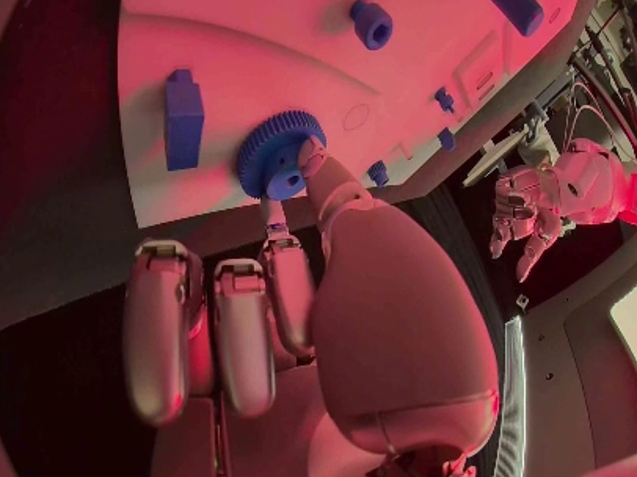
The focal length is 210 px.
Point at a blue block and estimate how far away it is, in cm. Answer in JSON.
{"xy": [184, 120], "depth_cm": 5.4}
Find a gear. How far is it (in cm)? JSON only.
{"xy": [280, 152], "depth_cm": 11.3}
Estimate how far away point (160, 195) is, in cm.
10.1
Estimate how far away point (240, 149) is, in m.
0.11
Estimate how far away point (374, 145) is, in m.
0.20
